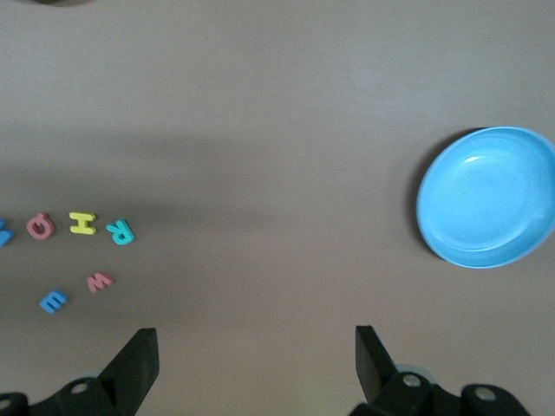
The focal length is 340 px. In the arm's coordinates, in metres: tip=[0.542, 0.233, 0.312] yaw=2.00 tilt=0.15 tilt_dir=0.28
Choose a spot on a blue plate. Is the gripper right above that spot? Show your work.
Blue plate: pixel (486, 201)
Where the gripper would land: (273, 193)
Gap right in the image ≈ 0.299 m
Gap up in the image ≈ -0.016 m
Image right, in the arm's axes = (cos(yaw), sin(yaw)) = (cos(2.00), sin(2.00)) = (-0.416, 0.909)
Image up, in the arm's axes = (-sin(yaw), cos(yaw)) = (-0.909, -0.416)
Move = gap right * image right + gap up * image up = 0.299 * (-0.416, 0.909) + (-0.016) * (-0.909, -0.416) = (-0.110, 0.278) m
New position = tip + move = (0.542, 0.233) + (-0.110, 0.278) = (0.432, 0.511) m
Length of the move = sqrt((-0.110)^2 + 0.278^2) = 0.299 m
Lined up (within 0.02 m)? 0.299 >= 0.02, so no
